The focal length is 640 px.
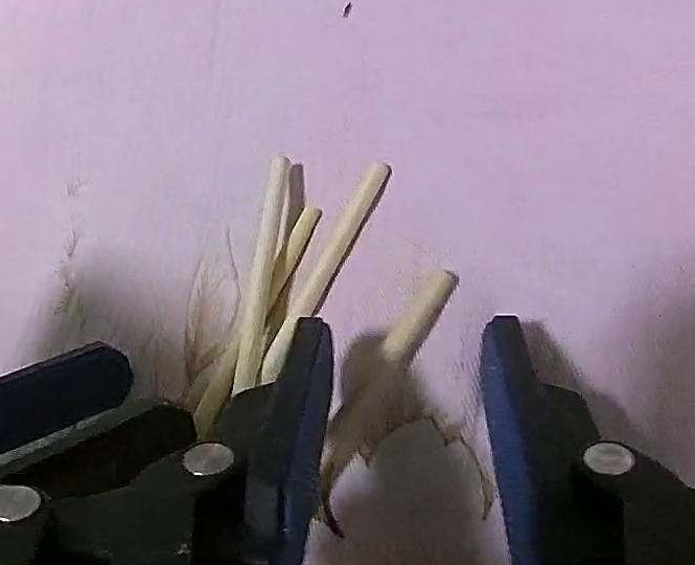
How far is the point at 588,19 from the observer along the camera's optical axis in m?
0.132

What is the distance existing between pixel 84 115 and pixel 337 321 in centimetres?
13.4

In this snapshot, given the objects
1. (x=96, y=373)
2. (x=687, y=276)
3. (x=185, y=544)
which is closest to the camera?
(x=185, y=544)

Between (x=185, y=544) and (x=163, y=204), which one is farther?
(x=163, y=204)

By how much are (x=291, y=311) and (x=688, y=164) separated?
93 mm

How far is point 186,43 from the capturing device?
0.194 metres

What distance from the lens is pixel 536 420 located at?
0.092 m

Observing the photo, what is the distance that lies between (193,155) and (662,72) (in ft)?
0.422

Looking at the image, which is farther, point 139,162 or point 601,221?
point 139,162

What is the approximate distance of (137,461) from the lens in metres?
0.129

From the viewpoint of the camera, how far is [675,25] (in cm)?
12.2

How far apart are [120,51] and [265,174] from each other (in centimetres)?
9.2

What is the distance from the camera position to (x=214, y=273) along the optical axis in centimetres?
16.5

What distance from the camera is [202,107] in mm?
185

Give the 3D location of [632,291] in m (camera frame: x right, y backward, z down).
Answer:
(0.054, -0.114, 0.003)

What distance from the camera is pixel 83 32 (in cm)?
22.3

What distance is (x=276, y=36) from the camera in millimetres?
176

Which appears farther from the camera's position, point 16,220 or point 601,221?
point 16,220

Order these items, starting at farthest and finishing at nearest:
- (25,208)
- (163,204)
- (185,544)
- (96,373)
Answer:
(25,208) → (163,204) → (96,373) → (185,544)

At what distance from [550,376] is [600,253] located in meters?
0.026

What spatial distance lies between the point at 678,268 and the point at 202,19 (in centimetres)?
16.1

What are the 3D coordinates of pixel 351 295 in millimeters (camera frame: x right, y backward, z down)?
(1, -144, 3)

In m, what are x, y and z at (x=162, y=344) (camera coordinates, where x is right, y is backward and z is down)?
(-0.049, -0.165, 0.017)
